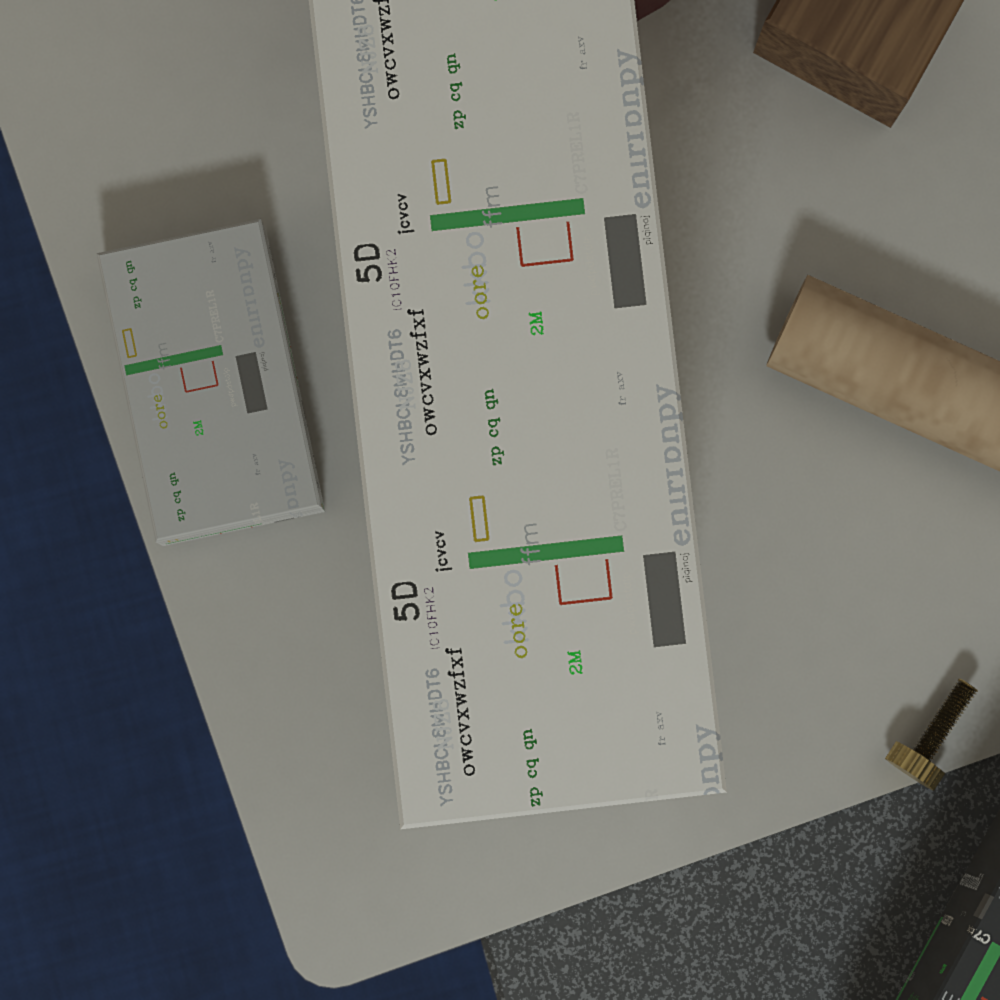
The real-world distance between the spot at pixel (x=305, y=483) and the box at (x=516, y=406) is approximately 0.206 m.
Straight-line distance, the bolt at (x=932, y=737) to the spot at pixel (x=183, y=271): 0.217 m.
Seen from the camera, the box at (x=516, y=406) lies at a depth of 0.608 m.
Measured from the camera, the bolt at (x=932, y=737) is 0.814 m away.
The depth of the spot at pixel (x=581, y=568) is 0.606 m.
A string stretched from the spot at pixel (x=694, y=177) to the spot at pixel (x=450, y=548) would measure 0.251 m.
